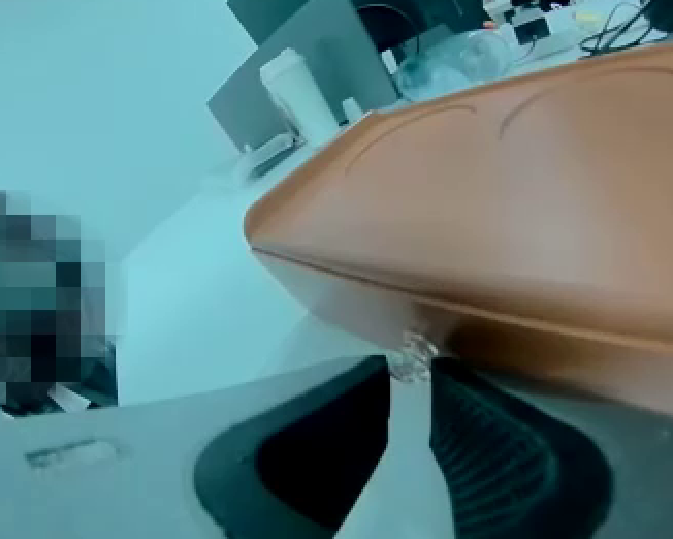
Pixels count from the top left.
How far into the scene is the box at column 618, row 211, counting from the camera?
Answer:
The box at column 618, row 211 sits about 5.5cm away.
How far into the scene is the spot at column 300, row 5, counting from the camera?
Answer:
The spot at column 300, row 5 sits about 63.3cm away.
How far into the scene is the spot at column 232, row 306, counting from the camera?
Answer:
The spot at column 232, row 306 sits about 32.3cm away.
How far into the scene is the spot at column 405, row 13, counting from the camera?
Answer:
The spot at column 405, row 13 sits about 51.3cm away.
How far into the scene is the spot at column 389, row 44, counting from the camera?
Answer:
The spot at column 389, row 44 sits about 58.8cm away.
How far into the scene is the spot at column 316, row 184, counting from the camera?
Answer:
The spot at column 316, row 184 sits about 19.5cm away.
